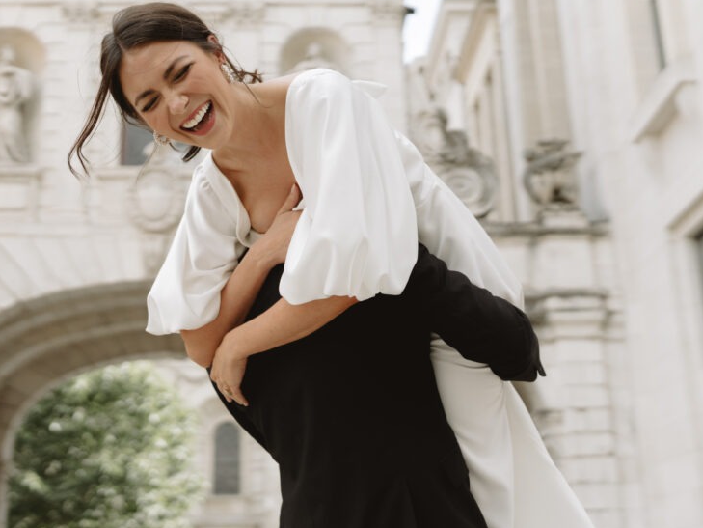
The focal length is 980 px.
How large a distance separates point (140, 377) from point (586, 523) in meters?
24.4

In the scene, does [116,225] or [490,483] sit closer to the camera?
[490,483]

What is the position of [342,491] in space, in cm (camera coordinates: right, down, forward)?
(-1, 35, 152)

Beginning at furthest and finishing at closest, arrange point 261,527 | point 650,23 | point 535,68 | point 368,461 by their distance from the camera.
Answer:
point 261,527, point 535,68, point 650,23, point 368,461

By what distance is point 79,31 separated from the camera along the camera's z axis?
14.2m

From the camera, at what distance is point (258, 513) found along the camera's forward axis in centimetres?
3200

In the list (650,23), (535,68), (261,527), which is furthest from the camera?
(261,527)

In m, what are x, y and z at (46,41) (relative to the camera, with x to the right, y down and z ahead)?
(-4.49, -3.29, 14.22)

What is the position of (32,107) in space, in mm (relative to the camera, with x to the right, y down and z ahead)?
(-4705, -2303, 14224)

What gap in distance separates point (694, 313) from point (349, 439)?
416 inches

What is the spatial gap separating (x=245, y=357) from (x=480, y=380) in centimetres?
39

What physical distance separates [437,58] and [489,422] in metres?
23.6

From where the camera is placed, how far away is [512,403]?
172 centimetres

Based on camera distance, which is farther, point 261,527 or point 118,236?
point 261,527

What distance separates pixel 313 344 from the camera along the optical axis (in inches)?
62.7

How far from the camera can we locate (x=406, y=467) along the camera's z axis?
1.54 metres

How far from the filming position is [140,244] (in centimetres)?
1300

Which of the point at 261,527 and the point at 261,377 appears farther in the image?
the point at 261,527

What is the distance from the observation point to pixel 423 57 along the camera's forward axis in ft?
84.1

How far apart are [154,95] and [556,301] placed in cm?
1136

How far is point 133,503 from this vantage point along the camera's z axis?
2313 centimetres

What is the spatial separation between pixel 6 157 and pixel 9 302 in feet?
6.94

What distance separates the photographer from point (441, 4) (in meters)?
21.7
